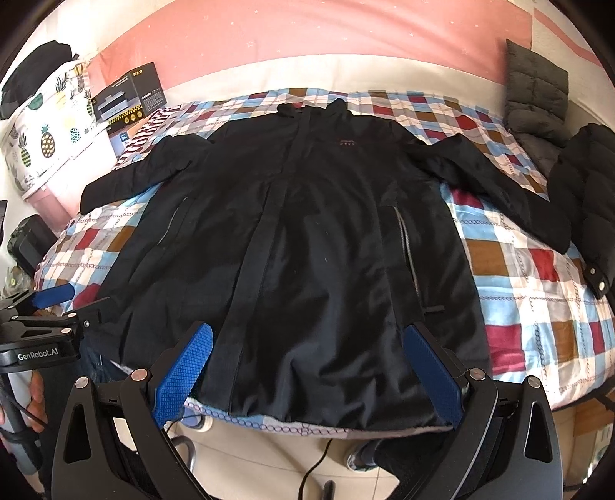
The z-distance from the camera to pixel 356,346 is 19.5 centimeters.
